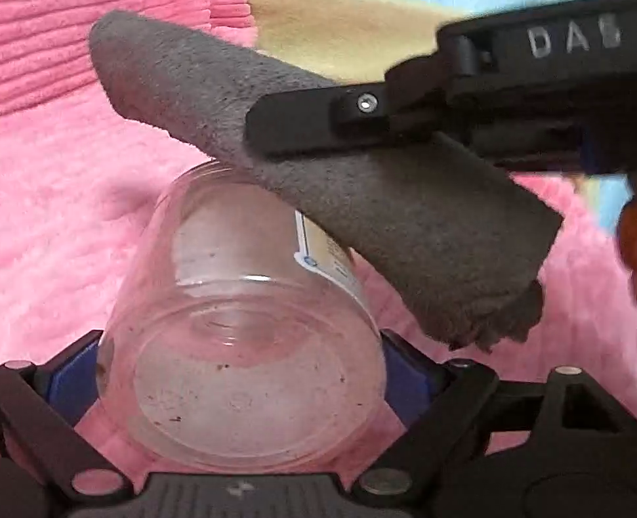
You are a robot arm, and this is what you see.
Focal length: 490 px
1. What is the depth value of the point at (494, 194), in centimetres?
About 14.2 centimetres
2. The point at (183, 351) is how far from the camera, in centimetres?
About 11.8 centimetres
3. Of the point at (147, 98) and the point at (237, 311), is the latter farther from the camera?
No
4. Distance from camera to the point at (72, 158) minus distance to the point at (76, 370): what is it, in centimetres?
About 21.0 centimetres
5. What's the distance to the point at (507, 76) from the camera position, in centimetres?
About 10.5 centimetres
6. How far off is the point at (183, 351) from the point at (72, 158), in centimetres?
About 26.5 centimetres
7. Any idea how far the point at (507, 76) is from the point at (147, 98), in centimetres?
About 12.4 centimetres
